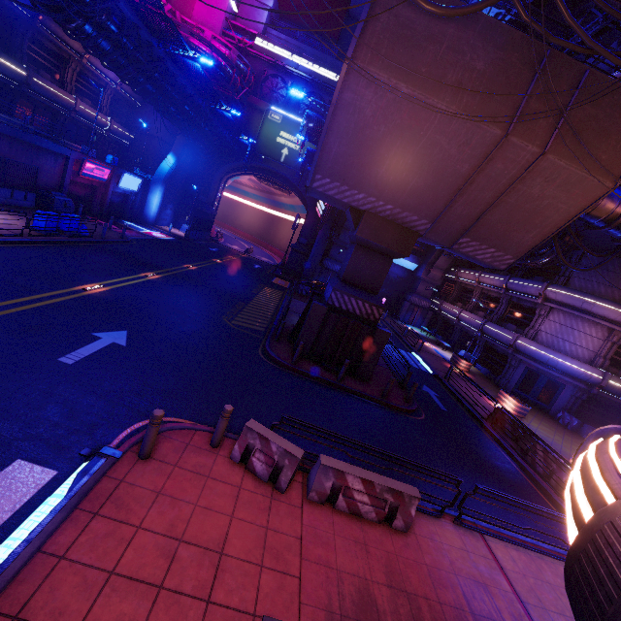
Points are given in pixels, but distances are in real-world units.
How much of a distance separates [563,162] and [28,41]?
3661 centimetres

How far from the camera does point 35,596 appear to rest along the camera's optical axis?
12.5 ft

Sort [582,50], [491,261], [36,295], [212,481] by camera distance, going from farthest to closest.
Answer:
[491,261] > [36,295] > [582,50] > [212,481]

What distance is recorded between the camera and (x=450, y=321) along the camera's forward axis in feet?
127

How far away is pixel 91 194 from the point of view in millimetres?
28469

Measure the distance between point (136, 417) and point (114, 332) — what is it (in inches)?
180

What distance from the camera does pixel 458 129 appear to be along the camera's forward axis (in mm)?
10539

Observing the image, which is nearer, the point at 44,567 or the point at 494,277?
the point at 44,567

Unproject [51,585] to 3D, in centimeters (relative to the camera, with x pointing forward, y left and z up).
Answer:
(397, 330, -351)

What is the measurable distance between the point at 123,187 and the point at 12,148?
11528 millimetres

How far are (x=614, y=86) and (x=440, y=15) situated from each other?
23.5 ft

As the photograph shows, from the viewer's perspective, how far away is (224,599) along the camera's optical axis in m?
4.55

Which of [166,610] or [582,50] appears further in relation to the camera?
[582,50]

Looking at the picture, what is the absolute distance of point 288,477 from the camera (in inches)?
265

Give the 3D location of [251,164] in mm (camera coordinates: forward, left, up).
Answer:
(41719, 7887, 19621)

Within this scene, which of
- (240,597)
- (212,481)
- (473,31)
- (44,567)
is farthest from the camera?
(473,31)

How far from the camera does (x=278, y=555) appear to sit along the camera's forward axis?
547cm

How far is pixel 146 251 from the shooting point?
2348 centimetres

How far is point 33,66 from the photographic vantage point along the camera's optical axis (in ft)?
81.4

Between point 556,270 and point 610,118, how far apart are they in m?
19.5

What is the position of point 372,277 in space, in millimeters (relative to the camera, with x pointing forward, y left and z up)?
(15117, -3000, 1630)

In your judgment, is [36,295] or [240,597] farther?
[36,295]

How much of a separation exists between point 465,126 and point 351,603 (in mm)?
13034
